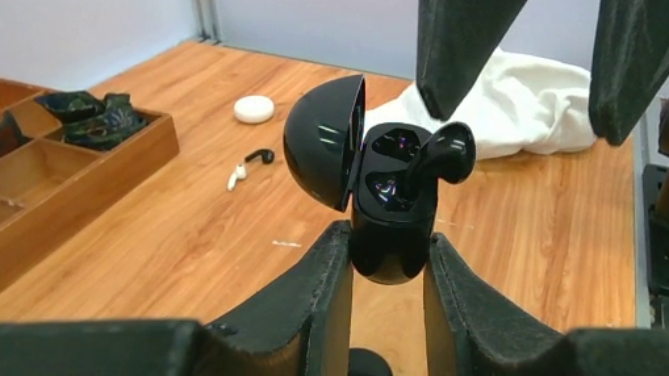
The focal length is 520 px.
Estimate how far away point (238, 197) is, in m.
0.51
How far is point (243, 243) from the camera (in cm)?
45.8
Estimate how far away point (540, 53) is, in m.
0.76
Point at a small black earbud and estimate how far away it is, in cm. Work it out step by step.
Location: (444, 157)
Edges: (406, 169), (475, 146)
Apparent size = √((475 − 406)² + (169 − 146)²) = 73 px
Real size ≈ 1.8 cm
Distance = focal length × real size / apparent size = 520 × 1.8 / 73 = 12.8 cm
